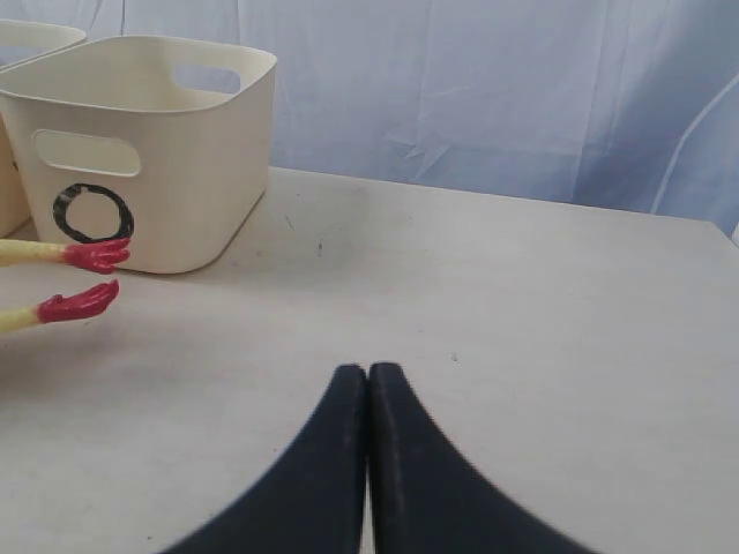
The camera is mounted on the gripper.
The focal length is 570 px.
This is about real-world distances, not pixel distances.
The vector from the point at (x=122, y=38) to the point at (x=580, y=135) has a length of 55 cm.
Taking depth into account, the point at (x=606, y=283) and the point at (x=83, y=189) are 46 cm apart.
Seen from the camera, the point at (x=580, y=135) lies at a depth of 74 cm.
